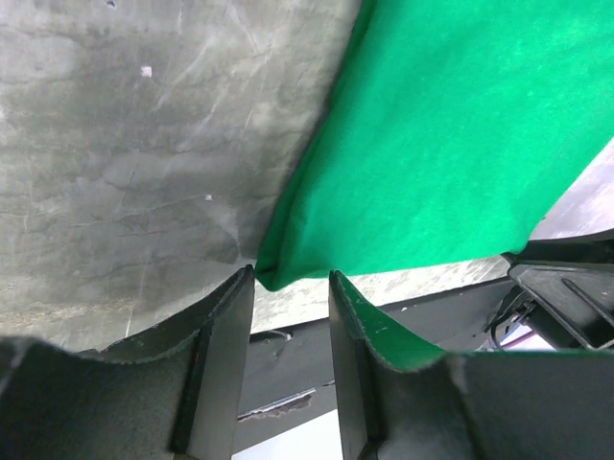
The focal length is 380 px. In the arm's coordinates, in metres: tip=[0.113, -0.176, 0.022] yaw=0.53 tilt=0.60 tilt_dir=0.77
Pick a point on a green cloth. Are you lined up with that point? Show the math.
Green cloth: pixel (472, 107)
Where the gripper would land if lowered vertically: (280, 264)
Gap right in the image ≈ 0.091 m
Gap up in the image ≈ 0.048 m
Image right, in the arm's axes = (cos(yaw), sin(yaw)) = (cos(0.53), sin(0.53)) = (0.863, 0.506)
Image up, in the arm's axes = (-sin(yaw), cos(yaw)) = (-0.506, 0.863)
Move = gap right × image right + gap up × image up = 0.091 × (0.863, 0.506) + 0.048 × (-0.506, 0.863) = (0.054, 0.087) m
Goal = tip + move = (0.113, -0.176) + (0.054, 0.087) = (0.167, -0.089) m
Length of the move = √(0.054² + 0.087²) = 0.102 m
Lined up (within 0.02 m)? 0.102 ≥ 0.02, so no
